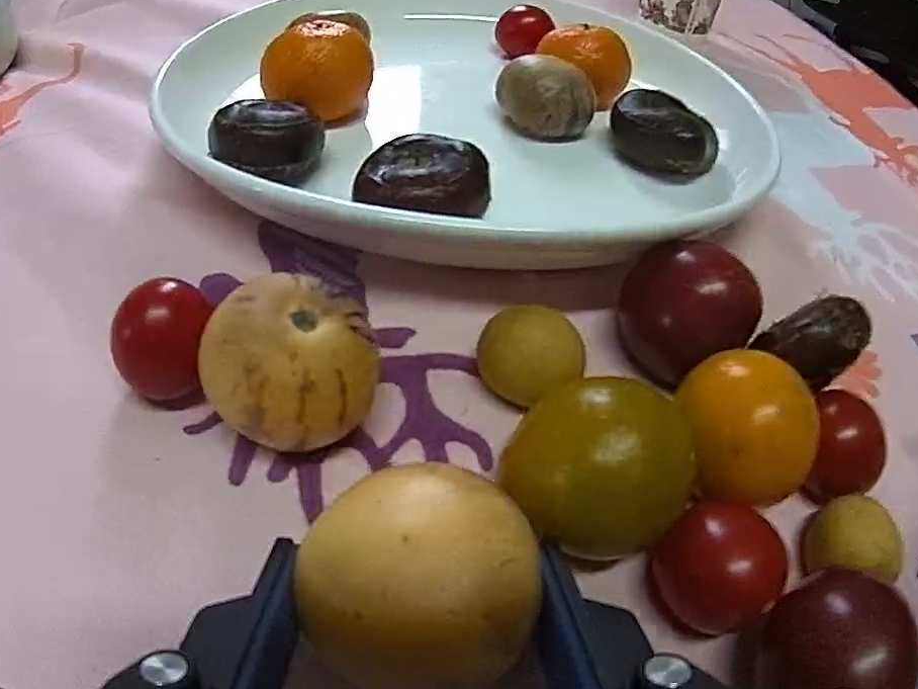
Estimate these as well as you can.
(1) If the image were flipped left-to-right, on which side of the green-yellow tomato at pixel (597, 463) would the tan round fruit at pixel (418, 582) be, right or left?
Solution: Right
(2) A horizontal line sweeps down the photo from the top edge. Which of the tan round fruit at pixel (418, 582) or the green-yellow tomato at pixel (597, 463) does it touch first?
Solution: The green-yellow tomato
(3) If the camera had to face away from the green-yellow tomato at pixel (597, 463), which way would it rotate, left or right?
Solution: Left
